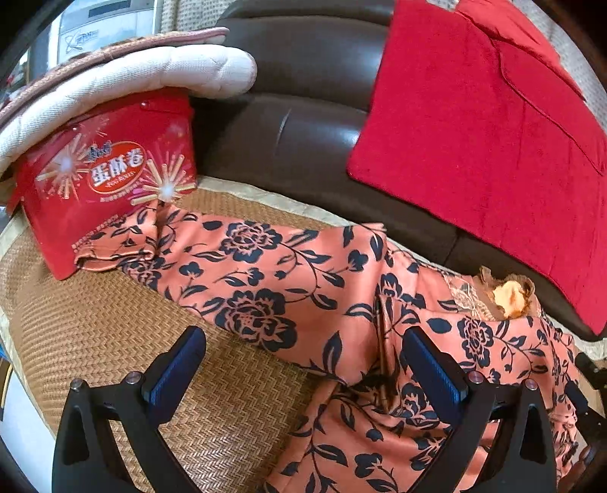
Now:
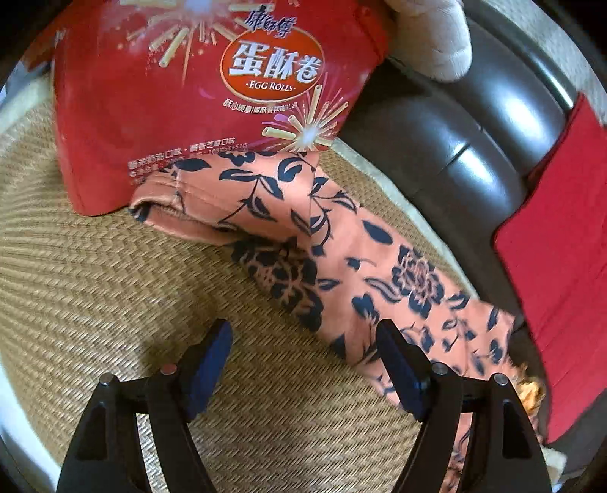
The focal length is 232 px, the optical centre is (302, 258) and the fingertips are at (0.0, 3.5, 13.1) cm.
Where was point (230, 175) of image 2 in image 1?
[115, 233]
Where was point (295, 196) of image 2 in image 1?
[146, 228]
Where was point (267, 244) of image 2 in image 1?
[133, 257]
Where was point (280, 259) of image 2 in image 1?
[141, 262]
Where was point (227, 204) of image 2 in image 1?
[115, 247]
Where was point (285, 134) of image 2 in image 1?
[147, 197]
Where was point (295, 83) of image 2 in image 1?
[132, 169]
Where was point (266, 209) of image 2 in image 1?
[133, 242]
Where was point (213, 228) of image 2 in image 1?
[110, 260]
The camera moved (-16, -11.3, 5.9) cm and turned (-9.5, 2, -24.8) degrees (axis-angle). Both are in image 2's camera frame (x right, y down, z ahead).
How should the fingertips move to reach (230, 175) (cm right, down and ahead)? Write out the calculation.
Same point in image 1: (115, 233)
Lens distortion: too large to triangulate
Depth ≈ 14.8 cm
Right of the camera ≈ -5.0 cm
Down from the camera ≈ -5.8 cm
Offset = (right, down, depth) − fingertips = (-5.0, -5.8, 14.8) − (0.0, 3.5, 13.1) = (-5.0, -9.3, 1.7) cm
Is that point where the fingertips would close? no
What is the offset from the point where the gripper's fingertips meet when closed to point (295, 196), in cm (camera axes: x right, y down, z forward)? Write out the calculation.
Same point in image 1: (146, 228)
Lens distortion: too large to triangulate
Depth ≈ 16.7 cm
Right of the camera = (x − centre x) × depth / focal length = (295 − 302) × 16.7 / 232 = -0.5 cm
Down from the camera = (y − centre y) × depth / focal length = (196 − 258) × 16.7 / 232 = -4.5 cm
Offset = (right, down, depth) − fingertips = (-0.5, -4.5, 16.7) − (0.0, 3.5, 13.1) = (-0.5, -8.0, 3.6) cm
Is that point where the fingertips would close? no
